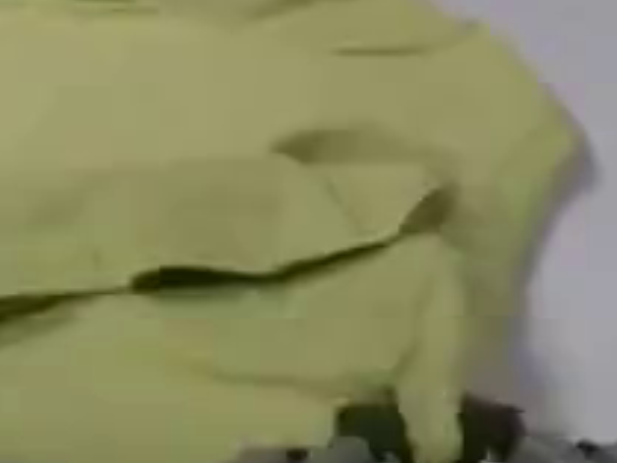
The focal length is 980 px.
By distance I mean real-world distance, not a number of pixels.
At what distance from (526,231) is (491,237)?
1.2 centimetres

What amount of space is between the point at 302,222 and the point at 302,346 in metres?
0.047

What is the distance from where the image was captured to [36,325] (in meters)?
0.274

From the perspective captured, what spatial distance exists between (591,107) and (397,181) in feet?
0.364

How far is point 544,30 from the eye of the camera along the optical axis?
0.436 metres

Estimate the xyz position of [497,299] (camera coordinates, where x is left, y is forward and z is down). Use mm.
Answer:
(-55, 277, 19)

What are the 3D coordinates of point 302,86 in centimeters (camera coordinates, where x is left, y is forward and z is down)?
(0.1, 39.6, -5.8)

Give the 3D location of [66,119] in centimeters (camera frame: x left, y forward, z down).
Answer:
(9.0, 38.0, -4.3)

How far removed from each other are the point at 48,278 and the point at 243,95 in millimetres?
135

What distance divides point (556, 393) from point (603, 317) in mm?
35

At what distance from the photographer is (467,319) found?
0.262m

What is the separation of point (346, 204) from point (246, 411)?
8.7 cm

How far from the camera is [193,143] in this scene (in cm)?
36.1

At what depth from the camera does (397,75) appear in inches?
15.78

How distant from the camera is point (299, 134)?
1.153 ft

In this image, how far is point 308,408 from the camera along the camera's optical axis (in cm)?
23.6

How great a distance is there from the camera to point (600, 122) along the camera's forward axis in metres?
0.361

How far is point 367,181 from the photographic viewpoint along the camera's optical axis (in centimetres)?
31.0
